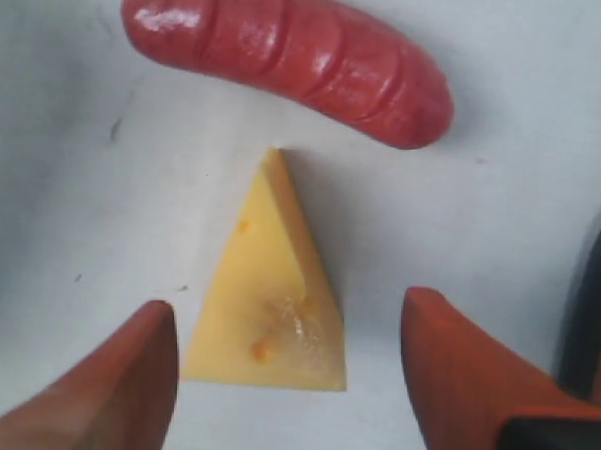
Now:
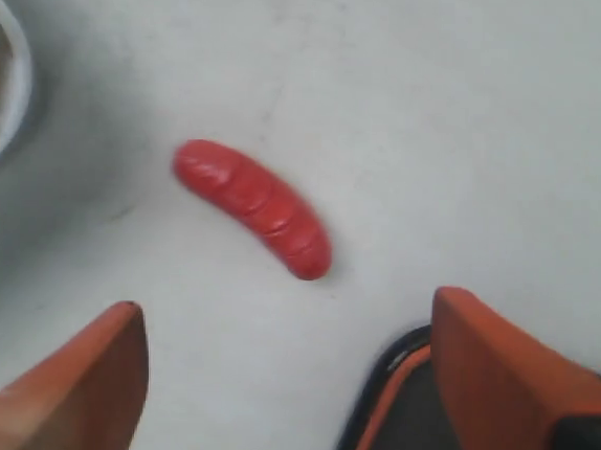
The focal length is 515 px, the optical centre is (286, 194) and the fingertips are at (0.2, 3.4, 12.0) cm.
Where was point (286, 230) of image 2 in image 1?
[341, 75]
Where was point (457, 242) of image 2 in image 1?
out of view
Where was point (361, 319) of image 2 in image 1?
[542, 187]
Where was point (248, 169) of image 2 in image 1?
out of view
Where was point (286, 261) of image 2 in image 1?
[363, 129]
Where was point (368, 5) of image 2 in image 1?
out of view
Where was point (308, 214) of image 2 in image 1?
[370, 30]
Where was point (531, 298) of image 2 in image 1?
out of view
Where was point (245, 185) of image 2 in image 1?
[235, 23]
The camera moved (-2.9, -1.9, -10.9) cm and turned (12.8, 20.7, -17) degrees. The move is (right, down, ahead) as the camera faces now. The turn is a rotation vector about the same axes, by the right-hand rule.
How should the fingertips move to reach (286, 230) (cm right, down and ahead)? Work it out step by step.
Match in image 1: (341, 75)
Lens distortion: small
Corrected for the turn = (341, 75) rotated by (-12.8, -20.7, 17) degrees = (170, 184)
Disparity in x = 170 - 286 = -116 px
Pixels from centre = 170 - 286 = -116 px
Depth = (focal length * move right - pixels from centre * move ahead) / disparity = (515 * (-2.9) - (-116) * (-10.9)) / (-116) = (-1493.5 - 1264.4) / (-116) = -2757.9 / (-116) = 23.8 cm
Right of the camera = (x - centre x) * depth / focal length = (286 - 286) * 23.8 / 515 = 0.0 cm
Down from the camera = (y - centre y) * depth / focal length = (230 - 194) * 23.8 / 515 = 1.7 cm
Offset = (right, down, depth) - fingertips = (0.0, 1.7, 23.8) - (0.2, 3.4, 12.0) = (-0.2, -1.7, 11.8) cm
Between the fingers? no
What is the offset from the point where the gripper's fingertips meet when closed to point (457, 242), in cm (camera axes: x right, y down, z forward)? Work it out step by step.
Match in image 1: out of view, so can't triangulate
Depth ≈ 27.5 cm
Right of the camera = (x - centre x) * depth / focal length = (457 - 286) * 27.5 / 515 = 9.1 cm
Down from the camera = (y - centre y) * depth / focal length = (242 - 194) * 27.5 / 515 = 2.6 cm
Offset = (right, down, depth) - fingertips = (9.1, 2.6, 27.5) - (0.2, 3.4, 12.0) = (8.9, -0.8, 15.5) cm
Between the fingers? no
